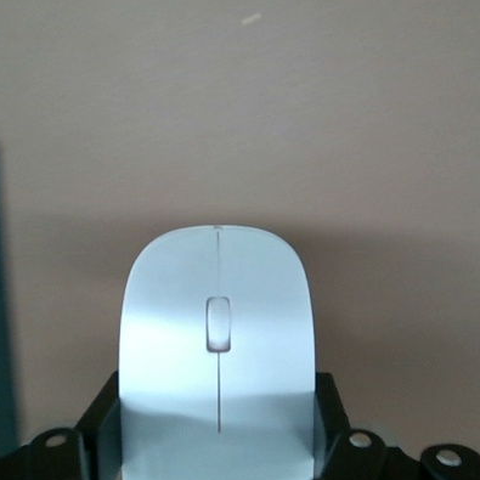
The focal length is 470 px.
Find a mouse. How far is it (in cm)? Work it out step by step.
Position in the image: (215, 361)
Endpoints: (118, 364), (314, 364)
Size in pixels = 314 - 118 = 196 px
Physical size ≈ 5.7 cm
Depth = focal length × physical size / size in pixels = 470 × 5.7 / 196 = 13.7 cm
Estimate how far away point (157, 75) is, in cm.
22.3
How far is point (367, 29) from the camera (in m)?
0.221
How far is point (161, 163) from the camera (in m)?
0.228
